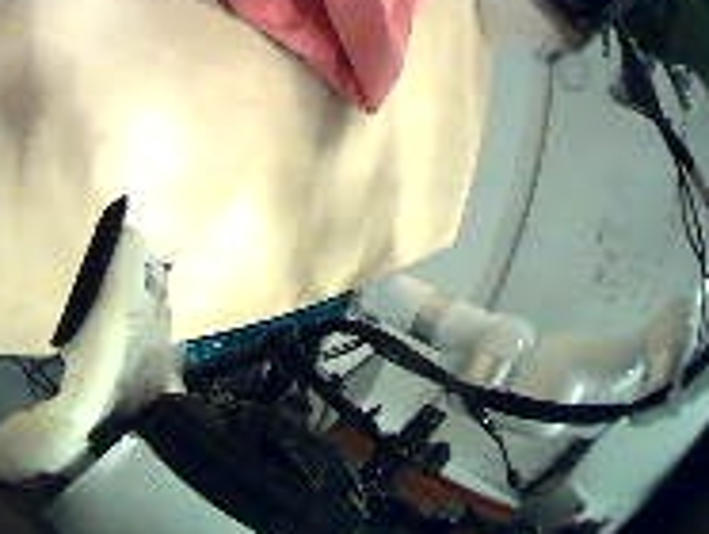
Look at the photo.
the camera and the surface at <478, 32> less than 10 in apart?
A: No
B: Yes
A: No
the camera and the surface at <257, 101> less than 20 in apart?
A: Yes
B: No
A: Yes
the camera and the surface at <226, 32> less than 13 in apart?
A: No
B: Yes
B: Yes
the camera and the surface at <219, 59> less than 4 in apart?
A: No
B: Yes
A: No
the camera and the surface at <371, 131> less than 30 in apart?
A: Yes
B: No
A: Yes
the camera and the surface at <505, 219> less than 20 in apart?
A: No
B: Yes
A: No
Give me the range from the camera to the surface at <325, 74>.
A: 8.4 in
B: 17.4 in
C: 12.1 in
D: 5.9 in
A: 8.4 in
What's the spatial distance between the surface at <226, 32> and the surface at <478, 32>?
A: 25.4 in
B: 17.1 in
A: 25.4 in
